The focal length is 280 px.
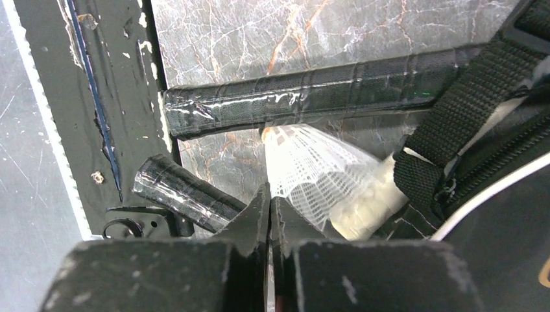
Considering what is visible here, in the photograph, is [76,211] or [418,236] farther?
[76,211]

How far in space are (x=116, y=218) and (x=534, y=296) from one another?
290 mm

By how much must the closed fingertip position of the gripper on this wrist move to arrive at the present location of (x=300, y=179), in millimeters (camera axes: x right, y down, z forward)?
(15, -6, -14)

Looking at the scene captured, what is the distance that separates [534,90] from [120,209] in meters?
0.288

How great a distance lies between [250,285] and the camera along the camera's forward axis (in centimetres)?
5.2

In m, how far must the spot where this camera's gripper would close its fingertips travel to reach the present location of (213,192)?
0.045

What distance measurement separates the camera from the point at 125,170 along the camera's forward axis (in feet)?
0.785

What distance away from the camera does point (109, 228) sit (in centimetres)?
26.0

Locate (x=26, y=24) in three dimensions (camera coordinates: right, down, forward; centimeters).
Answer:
(-19.3, -10.4, 21.8)

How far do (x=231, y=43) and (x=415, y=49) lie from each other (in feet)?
0.362

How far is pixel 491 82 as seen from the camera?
0.104 meters

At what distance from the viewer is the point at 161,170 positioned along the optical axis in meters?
0.171

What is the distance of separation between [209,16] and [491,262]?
20.2 centimetres

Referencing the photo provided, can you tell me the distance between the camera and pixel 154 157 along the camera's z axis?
0.175 metres

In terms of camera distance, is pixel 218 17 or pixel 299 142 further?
pixel 218 17

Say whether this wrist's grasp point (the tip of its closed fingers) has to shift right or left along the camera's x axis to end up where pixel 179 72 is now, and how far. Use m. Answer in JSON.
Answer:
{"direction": "left", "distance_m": 0.065}

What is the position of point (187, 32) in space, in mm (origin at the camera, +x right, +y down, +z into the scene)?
(-58, -83, 187)

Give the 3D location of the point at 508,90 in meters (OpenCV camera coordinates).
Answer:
(0.087, -0.025, 0.103)

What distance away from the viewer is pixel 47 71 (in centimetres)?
22.7

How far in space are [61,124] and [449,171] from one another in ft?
0.951

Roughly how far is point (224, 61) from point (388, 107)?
4.41 inches

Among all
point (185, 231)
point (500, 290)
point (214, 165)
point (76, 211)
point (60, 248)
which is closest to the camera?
point (500, 290)

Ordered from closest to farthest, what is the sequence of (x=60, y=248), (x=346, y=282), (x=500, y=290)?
(x=346, y=282) < (x=500, y=290) < (x=60, y=248)

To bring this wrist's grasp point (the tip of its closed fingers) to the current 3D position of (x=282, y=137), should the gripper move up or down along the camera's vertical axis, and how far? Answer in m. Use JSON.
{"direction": "up", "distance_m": 0.027}

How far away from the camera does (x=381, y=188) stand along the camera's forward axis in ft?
0.502

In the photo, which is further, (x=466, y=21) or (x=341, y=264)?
(x=466, y=21)

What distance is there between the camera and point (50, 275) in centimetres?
32.0
